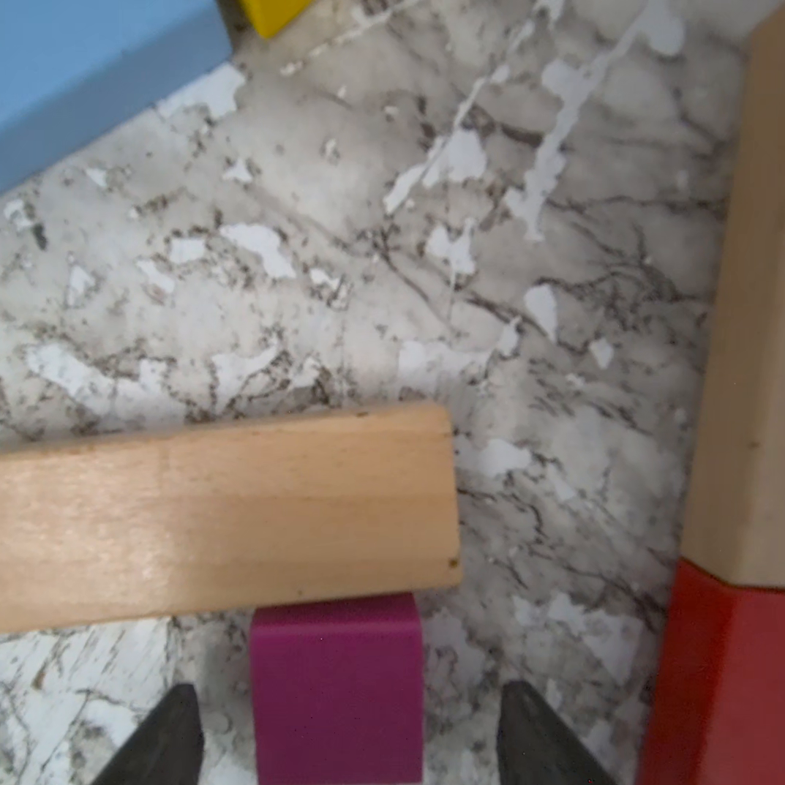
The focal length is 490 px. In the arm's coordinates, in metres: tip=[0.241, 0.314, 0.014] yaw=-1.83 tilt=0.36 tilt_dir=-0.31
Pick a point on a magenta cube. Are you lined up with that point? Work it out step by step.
Magenta cube: pixel (337, 729)
Where the gripper would land: (339, 716)
Gap right in the image ≈ 0.000 m
Gap up in the image ≈ 0.002 m
Image right, in the arm's axes = (cos(yaw), sin(yaw)) = (cos(-1.83), sin(-1.83)) = (-0.256, -0.967)
Image up, in the arm's axes = (-sin(yaw), cos(yaw)) = (0.967, -0.256)
Move = gap right × image right + gap up × image up = 0.000 × (-0.256, -0.967) + 0.002 × (0.967, -0.256) = (0.002, -0.001) m
Target = tip + move = (0.241, 0.314) + (0.002, -0.001) = (0.243, 0.313) m
Length of the move = √(0.002² + (-0.001)²) = 0.002 m
Lined up (within 0.02 m)? 0.002 < 0.02, so yes
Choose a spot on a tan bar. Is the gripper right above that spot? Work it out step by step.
Tan bar: pixel (190, 516)
Where the gripper would land: (339, 716)
Gap right in the image ≈ -0.025 m
Gap up in the image ≈ 0.039 m
Image right, in the arm's axes = (cos(yaw), sin(yaw)) = (cos(-1.83), sin(-1.83)) = (-0.256, -0.967)
Image up, in the arm's axes = (-sin(yaw), cos(yaw)) = (0.967, -0.256)
Move = gap right × image right + gap up × image up = -0.025 × (-0.256, -0.967) + 0.039 × (0.967, -0.256) = (0.044, 0.014) m
Target = tip + move = (0.241, 0.314) + (0.044, 0.014) = (0.285, 0.328) m
Length of the move = √(0.044² + 0.014²) = 0.046 m
Lined up (within 0.02 m)? 0.046 ≥ 0.02, so no
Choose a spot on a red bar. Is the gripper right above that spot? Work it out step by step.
Red bar: pixel (756, 713)
Where the gripper would land: (339, 716)
Gap right in the image ≈ 0.074 m
Gap up in the image ≈ 0.006 m
Image right, in the arm's axes = (cos(yaw), sin(yaw)) = (cos(-1.83), sin(-1.83)) = (-0.256, -0.967)
Image up, in the arm's axes = (-sin(yaw), cos(yaw)) = (0.967, -0.256)
Move = gap right × image right + gap up × image up = 0.074 × (-0.256, -0.967) + 0.006 × (0.967, -0.256) = (-0.013, -0.073) m
Target = tip + move = (0.241, 0.314) + (-0.013, -0.073) = (0.228, 0.241) m
Length of the move = √((-0.013)² + (-0.073)²) = 0.074 m
Lined up (within 0.02 m)? 0.074 ≥ 0.02, so no
